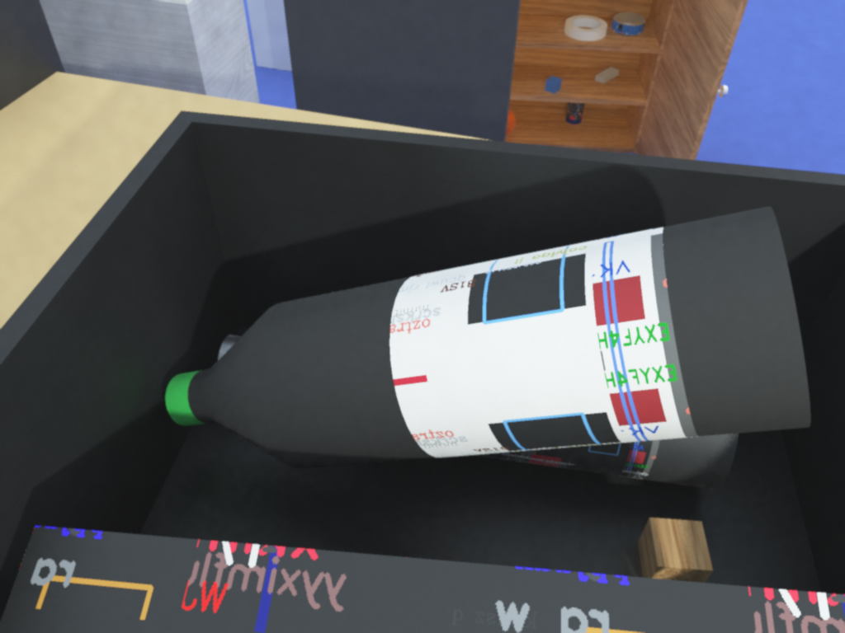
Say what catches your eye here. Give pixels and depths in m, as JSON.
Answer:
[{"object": "cube", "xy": [674, 550], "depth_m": 0.368}]

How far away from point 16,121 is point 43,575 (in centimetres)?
62.6

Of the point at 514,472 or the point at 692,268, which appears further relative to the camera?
the point at 514,472

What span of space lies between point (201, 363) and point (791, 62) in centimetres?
271.9

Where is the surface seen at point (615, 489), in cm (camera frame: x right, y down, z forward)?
(11.7, 10.5, 42.5)

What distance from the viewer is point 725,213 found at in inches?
15.26

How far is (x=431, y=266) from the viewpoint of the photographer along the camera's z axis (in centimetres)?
44.9

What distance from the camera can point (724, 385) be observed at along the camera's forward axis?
0.253 m

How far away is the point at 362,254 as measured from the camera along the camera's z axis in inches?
17.75

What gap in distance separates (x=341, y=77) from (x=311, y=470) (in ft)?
4.951

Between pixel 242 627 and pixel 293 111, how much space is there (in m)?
0.613

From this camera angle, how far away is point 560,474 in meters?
0.432

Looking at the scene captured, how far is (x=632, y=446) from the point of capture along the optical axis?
0.385 metres

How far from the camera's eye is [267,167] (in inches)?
16.36

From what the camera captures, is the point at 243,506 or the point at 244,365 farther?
the point at 243,506

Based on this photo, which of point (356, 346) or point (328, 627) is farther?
point (356, 346)

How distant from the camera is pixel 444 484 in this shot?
42.6cm

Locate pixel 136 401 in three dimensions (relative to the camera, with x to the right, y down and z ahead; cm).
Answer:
(-15.4, 4.6, 37.8)
